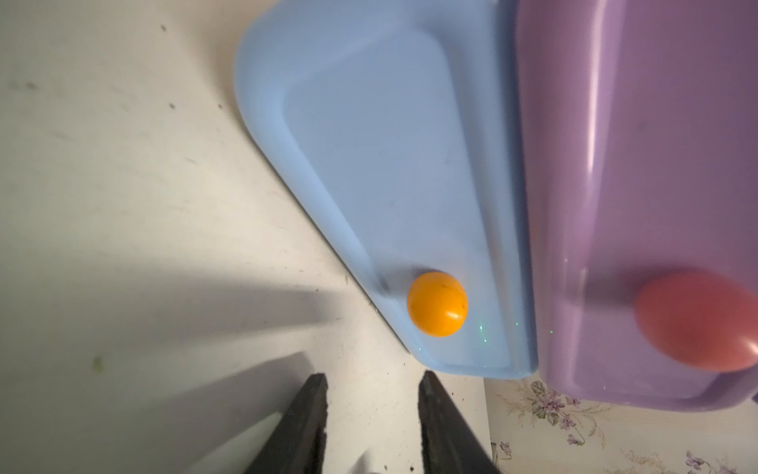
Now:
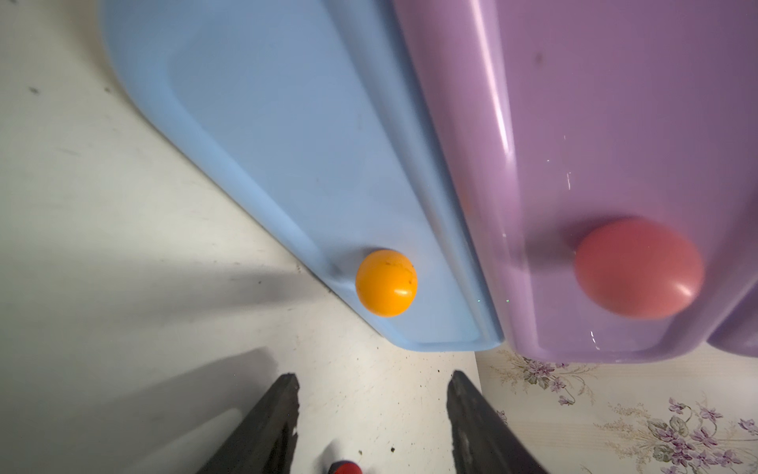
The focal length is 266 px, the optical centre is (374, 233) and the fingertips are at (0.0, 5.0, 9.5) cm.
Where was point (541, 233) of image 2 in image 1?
[604, 275]
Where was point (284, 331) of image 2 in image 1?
[332, 340]
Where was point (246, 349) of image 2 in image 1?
[291, 352]
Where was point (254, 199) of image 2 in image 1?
[326, 212]
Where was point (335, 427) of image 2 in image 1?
[366, 439]
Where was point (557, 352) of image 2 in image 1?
[590, 390]
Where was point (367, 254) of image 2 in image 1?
[419, 274]
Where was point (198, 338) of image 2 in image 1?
[260, 340]
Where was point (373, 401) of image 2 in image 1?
[398, 417]
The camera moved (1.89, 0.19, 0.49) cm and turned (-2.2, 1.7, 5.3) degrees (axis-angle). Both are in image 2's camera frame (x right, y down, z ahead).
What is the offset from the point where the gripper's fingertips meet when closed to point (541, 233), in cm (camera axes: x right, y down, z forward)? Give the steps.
Same point in image 1: (604, 275)
Lens distortion: small
With the camera's turn undone = (604, 275) rotated by (2.2, -1.7, -5.3) degrees = (592, 243)
Parallax in x = 592 - 541 = 51 px
Pixels from centre = 592 - 374 = 218 px
Depth = (focal length * move right - pixels from centre * move ahead) / parallax = (266 * 1.89 - 218 * 0.49) / 51 = (502.74 - 106.82) / 51 = 395.92 / 51 = 7.8 cm
Right of the camera = (x - centre x) * depth / focal length = (541 - 374) * 7.8 / 266 = 4.9 cm
Down from the camera = (y - centre y) * depth / focal length = (233 - 233) * 7.8 / 266 = 0.0 cm
From the fingertips = (right, down, depth) - fingertips = (4.9, 0.0, 7.8) - (0.0, 5.0, 9.5) = (4.9, -5.0, -1.7) cm
If I closed now, would that point be between the fingertips? no
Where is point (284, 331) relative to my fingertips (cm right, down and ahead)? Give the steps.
Same point in image 1: (332, 340)
Lens distortion: small
With the camera's turn undone = (332, 340) rotated by (2.2, -1.7, -5.3) degrees = (334, 333)
Parallax in x = 334 - 284 = 50 px
Pixels from centre = 334 - 374 = -40 px
Depth = (focal length * move right - pixels from centre * move ahead) / parallax = (266 * 1.89 - (-40) * 0.49) / 50 = (502.74 - (-19.6)) / 50 = 522.34 / 50 = 10.4 cm
Right of the camera ≈ -3.5 cm
Down from the camera ≈ 3.6 cm
From the fingertips = (right, down, depth) - fingertips = (-3.5, 3.6, 10.4) - (0.0, 5.0, 9.5) = (-3.5, -1.4, 0.9) cm
If I closed now, would that point be between the fingertips? no
